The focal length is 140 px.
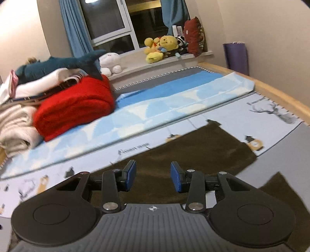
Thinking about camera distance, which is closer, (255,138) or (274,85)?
(255,138)

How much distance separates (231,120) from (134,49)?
1883 millimetres

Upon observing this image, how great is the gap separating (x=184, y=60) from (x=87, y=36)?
1343mm

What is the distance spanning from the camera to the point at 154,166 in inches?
17.40

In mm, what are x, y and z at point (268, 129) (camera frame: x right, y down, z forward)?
(414, -8, 409)

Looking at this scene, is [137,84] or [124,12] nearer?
[137,84]

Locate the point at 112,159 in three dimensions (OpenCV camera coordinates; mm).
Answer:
(-160, 107, 523)

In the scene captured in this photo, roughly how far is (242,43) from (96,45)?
1.856 meters

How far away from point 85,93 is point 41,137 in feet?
1.674

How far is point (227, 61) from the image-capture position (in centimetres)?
104.2

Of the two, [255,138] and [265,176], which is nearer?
[265,176]

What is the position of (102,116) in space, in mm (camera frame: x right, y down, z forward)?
(-313, -84, 836)

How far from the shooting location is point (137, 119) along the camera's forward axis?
717 mm

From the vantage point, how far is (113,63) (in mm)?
1216

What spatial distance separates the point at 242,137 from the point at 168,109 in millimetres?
388

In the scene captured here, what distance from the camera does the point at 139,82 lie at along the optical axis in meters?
1.257

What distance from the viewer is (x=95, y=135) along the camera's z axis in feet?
2.319

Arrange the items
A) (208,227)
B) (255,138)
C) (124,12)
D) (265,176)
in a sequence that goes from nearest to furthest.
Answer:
(208,227)
(265,176)
(255,138)
(124,12)

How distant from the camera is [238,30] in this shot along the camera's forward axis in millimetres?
883

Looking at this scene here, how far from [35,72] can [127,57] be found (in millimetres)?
1220

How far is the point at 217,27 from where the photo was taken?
103.5 cm

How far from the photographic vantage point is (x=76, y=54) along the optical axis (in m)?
1.471

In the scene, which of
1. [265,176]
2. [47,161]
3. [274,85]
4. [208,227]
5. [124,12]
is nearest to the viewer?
[208,227]
